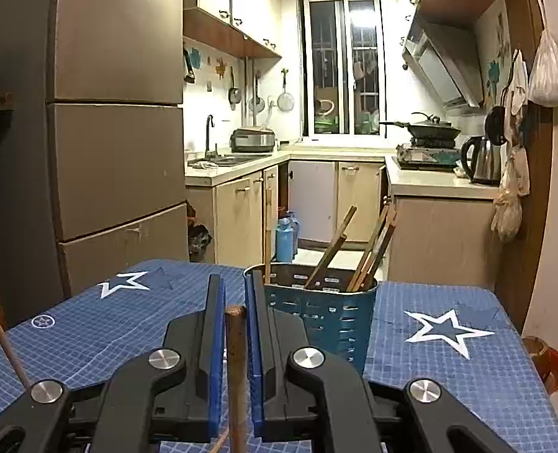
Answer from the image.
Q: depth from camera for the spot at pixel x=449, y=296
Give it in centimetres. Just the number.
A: 67.3
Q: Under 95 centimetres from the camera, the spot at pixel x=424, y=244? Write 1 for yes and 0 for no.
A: 0
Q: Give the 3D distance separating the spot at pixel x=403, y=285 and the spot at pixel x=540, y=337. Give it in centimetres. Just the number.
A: 98.9
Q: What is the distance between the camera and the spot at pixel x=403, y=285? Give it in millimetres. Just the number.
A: 732
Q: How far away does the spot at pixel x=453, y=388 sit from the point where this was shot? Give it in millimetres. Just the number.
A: 413
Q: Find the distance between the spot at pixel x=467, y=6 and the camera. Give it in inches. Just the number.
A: 60.1
